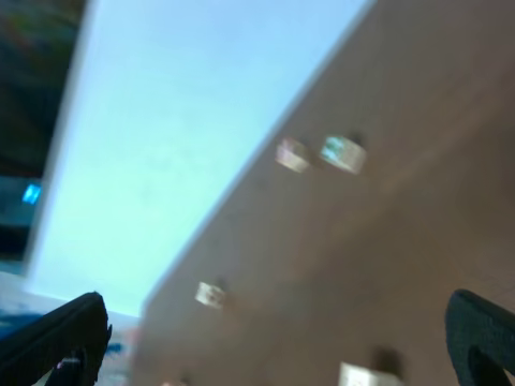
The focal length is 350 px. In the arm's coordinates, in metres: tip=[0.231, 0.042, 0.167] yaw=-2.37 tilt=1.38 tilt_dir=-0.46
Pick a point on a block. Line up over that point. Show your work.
Block: pixel (342, 153)
Going straight down, the gripper lands: right of the picture
Error right in the picture ≈ -0.102 m
Error up in the picture ≈ 0.262 m
Picture right, in the arm's axes = (cos(yaw), sin(yaw)) = (cos(-2.37), sin(-2.37)) = (-0.717, -0.697)
Picture up, in the arm's axes = (-sin(yaw), cos(yaw)) = (0.697, -0.717)
Move = error right * picture right + error up * picture up = -0.102 * (-0.717, -0.697) + 0.262 * (0.697, -0.717) = (0.256, -0.117) m
Target = tip + move = (0.231, 0.042) + (0.256, -0.117) = (0.487, -0.075) m
Distance to move = sqrt(0.256^2 + (-0.117)^2) = 0.281 m
Lined up before the move (within 0.02 m)? 0.281 >= 0.02, so no
